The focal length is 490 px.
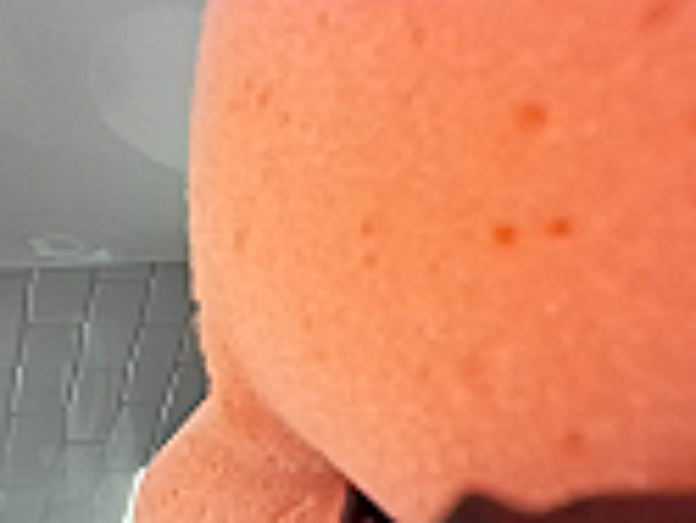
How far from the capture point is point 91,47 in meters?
0.452

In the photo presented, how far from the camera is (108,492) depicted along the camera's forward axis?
2.948 feet

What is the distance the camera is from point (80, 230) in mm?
519

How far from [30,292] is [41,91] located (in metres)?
0.335

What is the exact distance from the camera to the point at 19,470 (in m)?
0.782

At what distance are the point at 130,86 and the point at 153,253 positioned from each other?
0.187 metres

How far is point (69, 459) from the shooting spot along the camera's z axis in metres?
0.819

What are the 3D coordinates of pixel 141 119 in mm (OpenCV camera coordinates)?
(-213, -147, 491)

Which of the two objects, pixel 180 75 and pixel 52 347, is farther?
pixel 52 347

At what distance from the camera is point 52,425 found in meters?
0.773

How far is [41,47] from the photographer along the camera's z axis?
0.437 metres

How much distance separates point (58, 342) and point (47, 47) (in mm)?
454

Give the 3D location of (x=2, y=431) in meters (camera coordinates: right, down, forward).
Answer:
(-0.548, 0.270, 0.736)

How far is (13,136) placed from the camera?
1.498 feet

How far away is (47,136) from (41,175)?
41 mm

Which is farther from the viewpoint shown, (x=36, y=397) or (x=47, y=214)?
(x=36, y=397)
